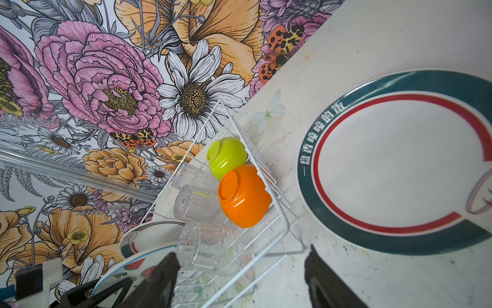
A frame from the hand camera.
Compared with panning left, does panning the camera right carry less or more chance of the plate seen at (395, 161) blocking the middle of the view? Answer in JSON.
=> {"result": "more"}
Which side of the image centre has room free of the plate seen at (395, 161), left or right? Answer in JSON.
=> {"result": "left"}
